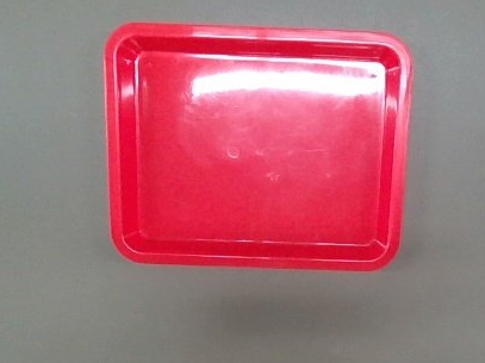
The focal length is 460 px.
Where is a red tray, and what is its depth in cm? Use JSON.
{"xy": [395, 142], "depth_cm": 51.2}
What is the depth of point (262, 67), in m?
0.518
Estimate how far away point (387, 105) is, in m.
0.522
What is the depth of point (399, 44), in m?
0.488
